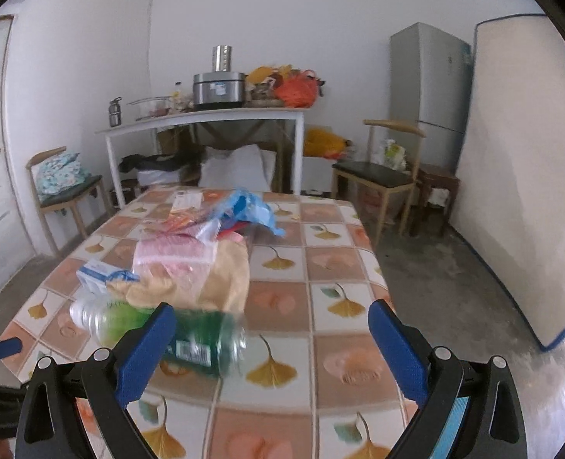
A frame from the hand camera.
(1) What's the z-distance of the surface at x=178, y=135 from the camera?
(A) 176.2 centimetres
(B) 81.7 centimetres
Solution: A
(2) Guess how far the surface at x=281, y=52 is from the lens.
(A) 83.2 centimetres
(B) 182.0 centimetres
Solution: B
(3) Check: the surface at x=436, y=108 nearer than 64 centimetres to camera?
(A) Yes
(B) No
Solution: B
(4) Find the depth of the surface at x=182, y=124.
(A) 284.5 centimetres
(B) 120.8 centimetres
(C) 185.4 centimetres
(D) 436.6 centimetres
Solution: C
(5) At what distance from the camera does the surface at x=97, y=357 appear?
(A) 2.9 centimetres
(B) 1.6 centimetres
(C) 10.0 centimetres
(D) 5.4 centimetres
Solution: D
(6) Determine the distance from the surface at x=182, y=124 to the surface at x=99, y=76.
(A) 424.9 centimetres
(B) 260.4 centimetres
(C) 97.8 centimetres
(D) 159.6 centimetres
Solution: C
